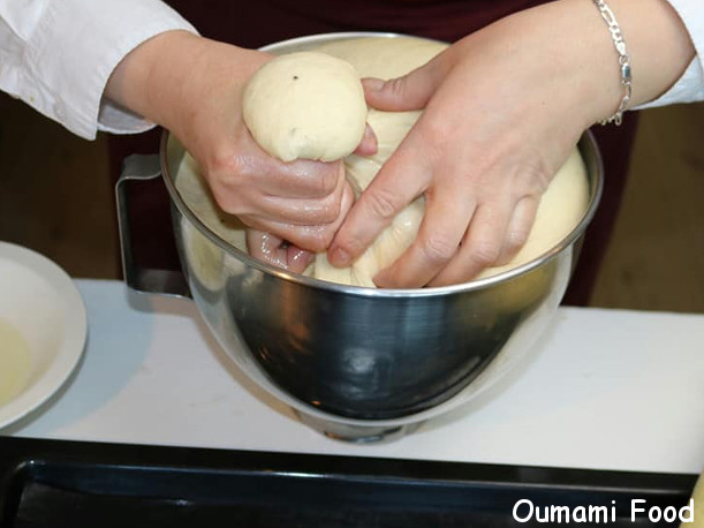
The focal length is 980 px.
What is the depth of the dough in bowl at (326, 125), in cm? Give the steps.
Opposite edges: (178, 169), (585, 169)
Actual size ≈ 29.8 cm
Apparent size = 585 − 178 = 407 px
Depth = focal length × actual size ÷ apparent size = 980 × 29.8 ÷ 407 = 71.8 cm
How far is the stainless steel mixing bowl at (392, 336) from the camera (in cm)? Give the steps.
Opposite edges: (116, 209), (599, 206)
Actual size ≈ 30.9 cm
Apparent size = √((599 − 116)² + (209 − 206)²) = 483 px
Depth = focal length × actual size ÷ apparent size = 980 × 30.9 ÷ 483 = 62.7 cm
